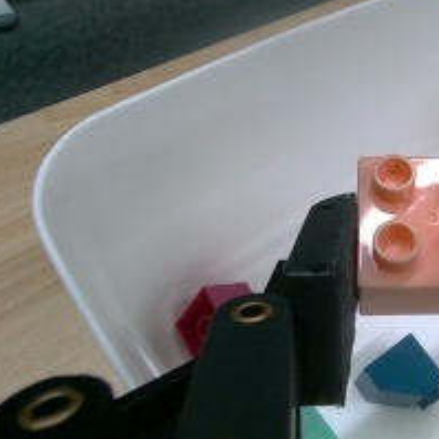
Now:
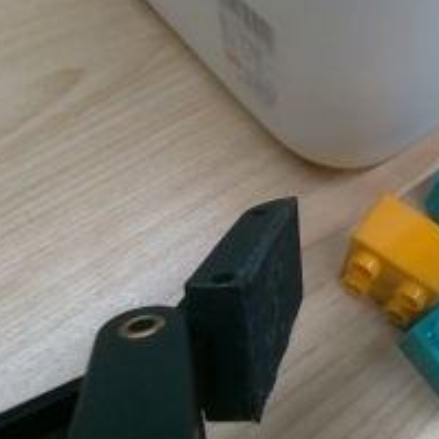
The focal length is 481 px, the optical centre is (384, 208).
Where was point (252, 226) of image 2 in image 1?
on the gripper
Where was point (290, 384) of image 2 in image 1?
out of view
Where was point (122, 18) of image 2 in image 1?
hidden
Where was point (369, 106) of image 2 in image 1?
out of view
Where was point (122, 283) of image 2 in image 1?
out of view
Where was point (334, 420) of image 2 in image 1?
out of view
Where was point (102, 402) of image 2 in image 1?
on the gripper
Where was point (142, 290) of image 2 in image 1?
out of view
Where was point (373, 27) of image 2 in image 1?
out of view
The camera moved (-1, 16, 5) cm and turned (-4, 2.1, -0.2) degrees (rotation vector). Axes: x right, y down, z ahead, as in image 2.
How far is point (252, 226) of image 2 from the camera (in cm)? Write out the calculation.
Match in image 1: it moves with the camera, so can't triangulate
Estimated depth ≈ 8.9 cm
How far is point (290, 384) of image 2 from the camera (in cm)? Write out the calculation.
Match in image 1: out of view, so can't triangulate
Estimated depth ≈ 14.4 cm
